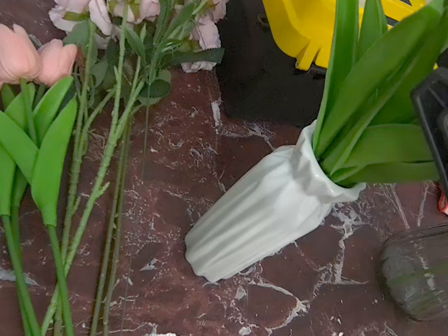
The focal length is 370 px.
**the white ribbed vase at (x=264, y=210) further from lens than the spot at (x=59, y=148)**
No

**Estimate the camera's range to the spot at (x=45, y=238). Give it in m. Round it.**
~0.31 metres

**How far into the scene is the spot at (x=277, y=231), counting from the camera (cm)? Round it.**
~26 centimetres

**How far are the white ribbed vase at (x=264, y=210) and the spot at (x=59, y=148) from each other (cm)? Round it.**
~17 centimetres

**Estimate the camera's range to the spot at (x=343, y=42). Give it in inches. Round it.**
~8 inches

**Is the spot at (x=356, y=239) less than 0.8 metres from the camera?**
Yes

